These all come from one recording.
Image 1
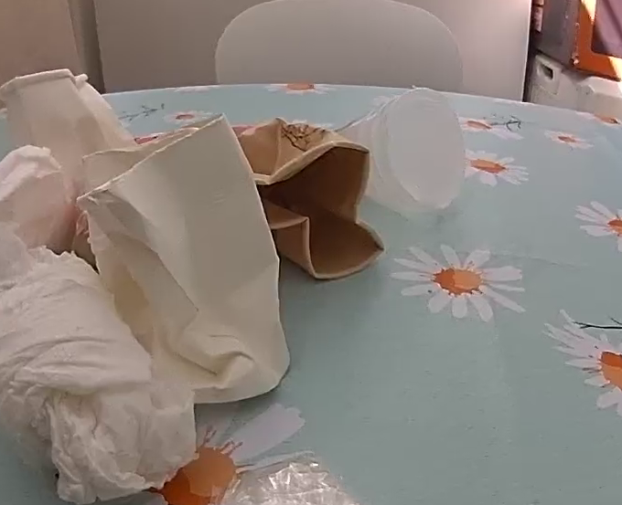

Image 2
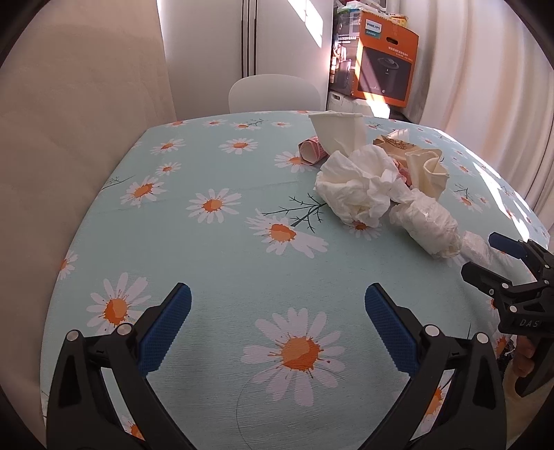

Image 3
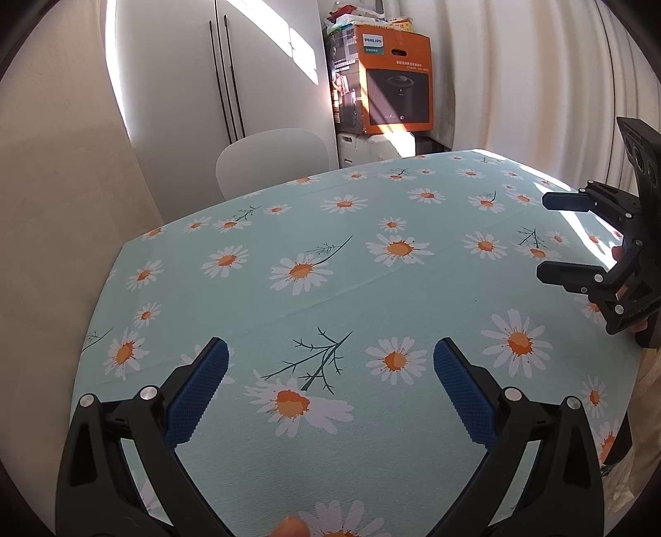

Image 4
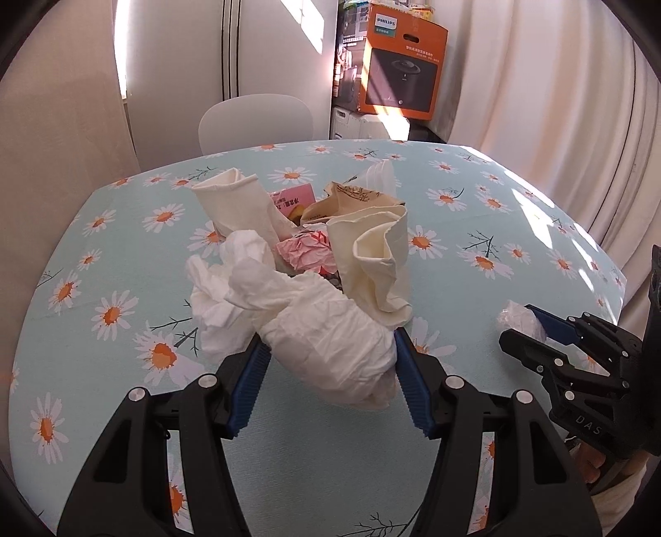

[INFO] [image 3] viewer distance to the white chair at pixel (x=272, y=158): 30.8 in
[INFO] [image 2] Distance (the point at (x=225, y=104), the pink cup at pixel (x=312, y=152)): 41.5 in
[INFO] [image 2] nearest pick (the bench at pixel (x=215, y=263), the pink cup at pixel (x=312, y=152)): the bench
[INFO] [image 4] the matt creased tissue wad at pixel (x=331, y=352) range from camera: 3.6 in
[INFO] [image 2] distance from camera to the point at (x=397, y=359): 2.6 in
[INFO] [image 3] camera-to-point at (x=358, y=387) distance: 5.9 in
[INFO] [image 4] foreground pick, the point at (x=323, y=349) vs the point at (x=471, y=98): the point at (x=323, y=349)
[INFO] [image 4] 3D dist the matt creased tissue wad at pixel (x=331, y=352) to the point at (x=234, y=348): 2.4 in
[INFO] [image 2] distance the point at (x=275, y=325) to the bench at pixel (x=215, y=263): 2.6 in
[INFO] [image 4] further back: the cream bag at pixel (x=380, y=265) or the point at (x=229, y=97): the point at (x=229, y=97)
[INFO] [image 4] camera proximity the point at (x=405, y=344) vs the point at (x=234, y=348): the point at (x=405, y=344)
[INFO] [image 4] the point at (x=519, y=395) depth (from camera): 2.3 in
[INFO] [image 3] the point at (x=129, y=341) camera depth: 7.5 in
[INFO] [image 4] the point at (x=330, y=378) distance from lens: 3.5 in
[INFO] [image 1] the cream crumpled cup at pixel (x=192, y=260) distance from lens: 6.2 in
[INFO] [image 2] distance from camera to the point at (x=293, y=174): 9.8 in
